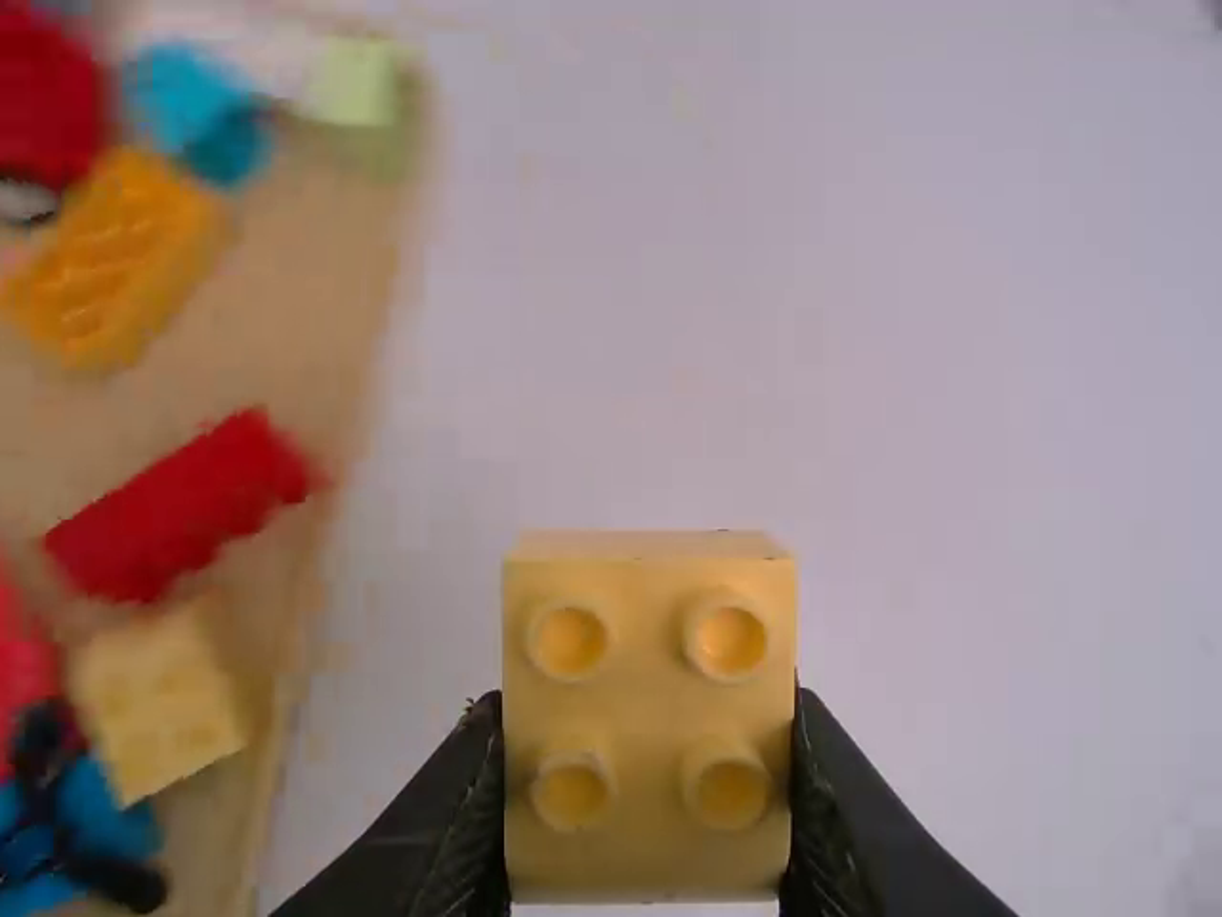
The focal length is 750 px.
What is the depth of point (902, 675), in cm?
25.7
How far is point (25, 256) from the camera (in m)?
0.238
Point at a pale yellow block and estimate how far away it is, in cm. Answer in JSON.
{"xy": [650, 717], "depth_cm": 8.0}
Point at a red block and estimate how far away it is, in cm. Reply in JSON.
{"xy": [182, 505], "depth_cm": 20.9}
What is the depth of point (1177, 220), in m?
0.316
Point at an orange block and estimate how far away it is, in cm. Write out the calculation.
Position in the image: (115, 258)
Edge pixels: (42, 353), (188, 174)
Size in pixels = √((188 − 42)² + (353 − 174)²) = 231 px
Physical size ≈ 7.2 cm
Distance = focal length × physical size ÷ size in pixels = 750 × 7.2 ÷ 231 = 23.4 cm
